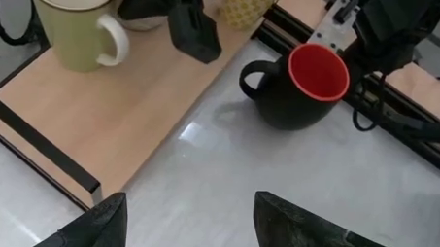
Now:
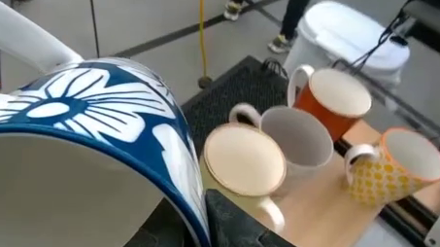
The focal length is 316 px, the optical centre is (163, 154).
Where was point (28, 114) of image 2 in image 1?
out of view
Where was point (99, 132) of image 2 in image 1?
out of view
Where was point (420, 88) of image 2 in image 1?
out of view
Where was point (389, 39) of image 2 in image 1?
out of view
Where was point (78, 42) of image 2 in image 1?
out of view
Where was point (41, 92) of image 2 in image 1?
out of view
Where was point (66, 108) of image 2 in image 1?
out of view
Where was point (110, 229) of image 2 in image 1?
out of view
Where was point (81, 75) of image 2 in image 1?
out of view
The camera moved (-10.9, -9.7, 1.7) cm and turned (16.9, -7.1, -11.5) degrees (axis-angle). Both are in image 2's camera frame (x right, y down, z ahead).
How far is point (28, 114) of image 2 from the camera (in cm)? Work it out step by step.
Match in image 1: out of view, so can't triangulate
Depth by eye ≈ 8.5 cm
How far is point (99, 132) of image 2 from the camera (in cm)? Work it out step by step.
Match in image 1: out of view, so can't triangulate
Depth by eye ≈ 8.2 cm
